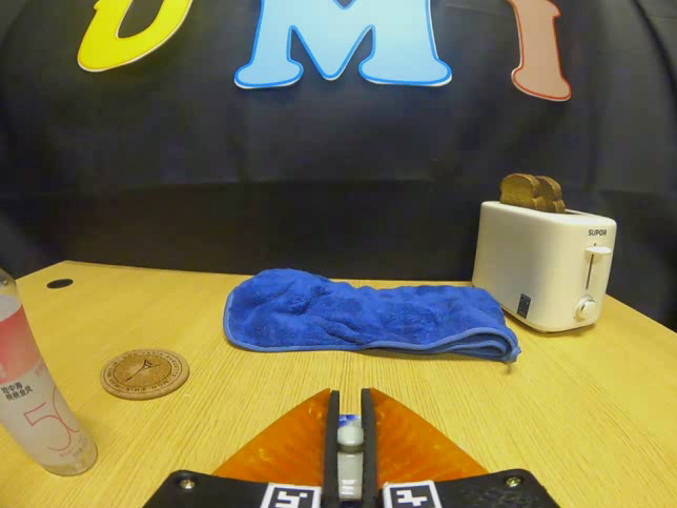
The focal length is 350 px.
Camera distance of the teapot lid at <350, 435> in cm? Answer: Approximately 10.0 centimeters.
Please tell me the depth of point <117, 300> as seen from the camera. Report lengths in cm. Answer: Approximately 43.3 centimeters.
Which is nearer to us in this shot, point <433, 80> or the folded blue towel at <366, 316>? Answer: The folded blue towel at <366, 316>.
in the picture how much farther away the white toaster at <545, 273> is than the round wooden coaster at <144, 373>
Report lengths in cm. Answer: Approximately 7.9 centimeters.
